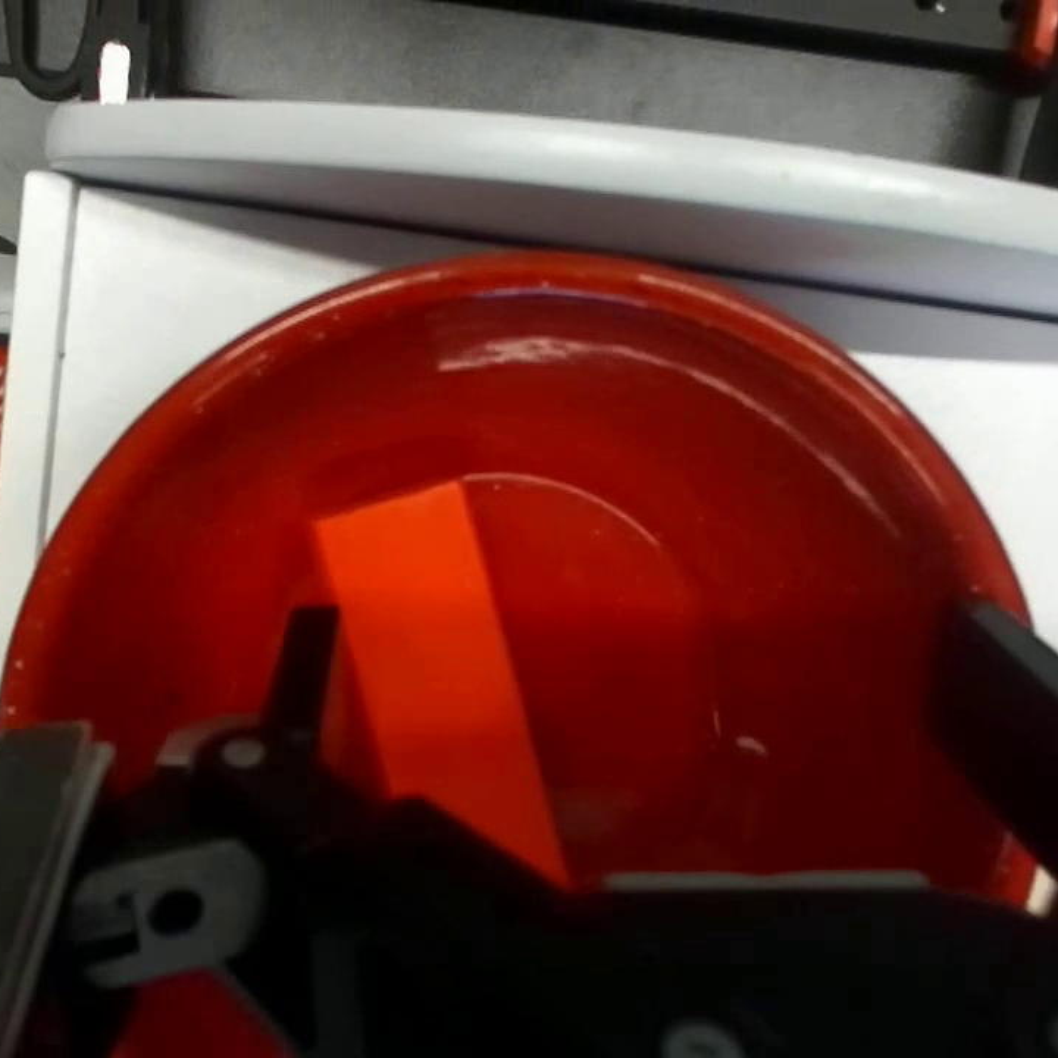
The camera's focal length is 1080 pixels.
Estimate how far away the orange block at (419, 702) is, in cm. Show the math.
Real size ≈ 2.9 cm
Edge pixels: (361, 718), (516, 676)
Size in the image = √((516 − 361)² + (718 − 676)²) = 161 px
Depth = focal length × real size ÷ size in the image = 1080 × 2.9 ÷ 161 = 19.5 cm
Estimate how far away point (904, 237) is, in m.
0.16
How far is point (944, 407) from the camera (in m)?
0.21
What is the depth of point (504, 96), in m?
0.33
